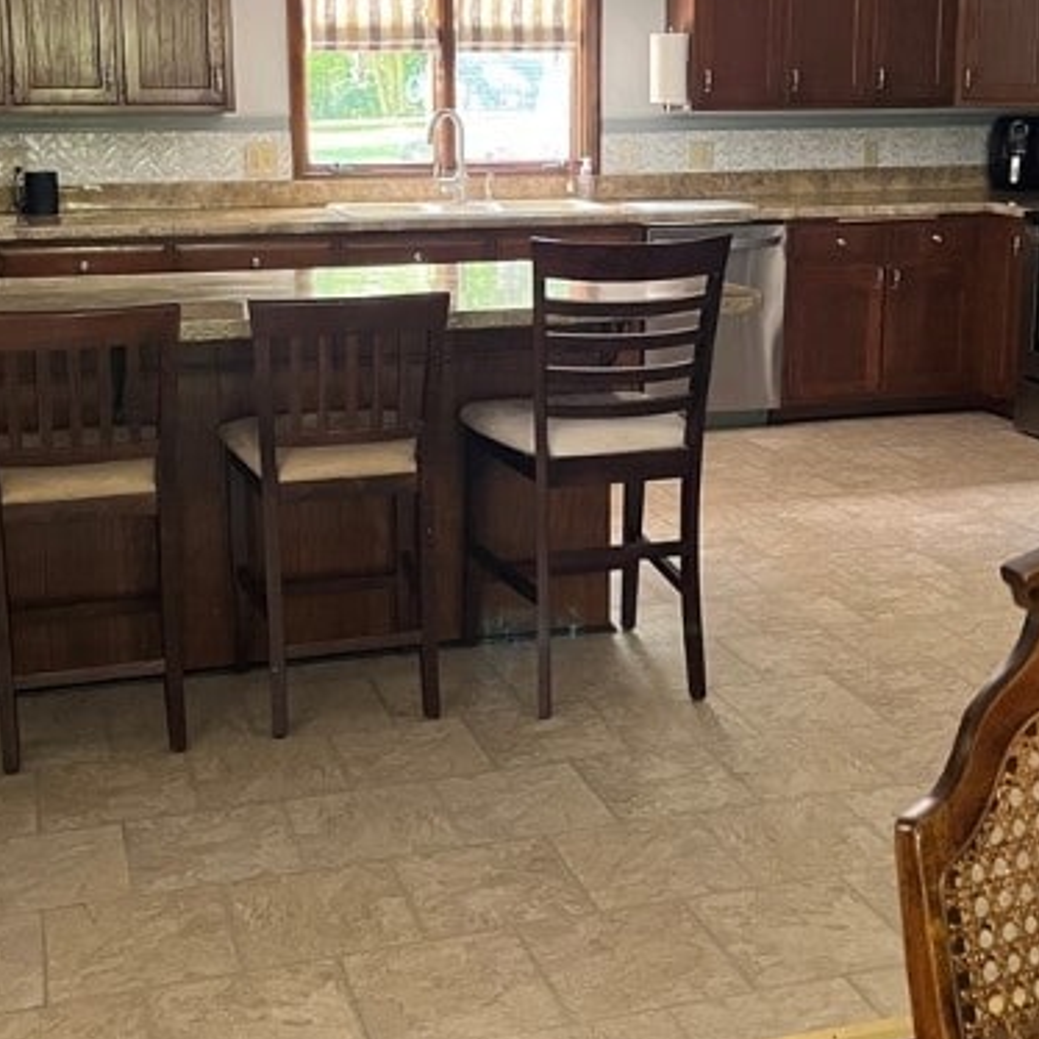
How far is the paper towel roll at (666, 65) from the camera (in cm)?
674.6
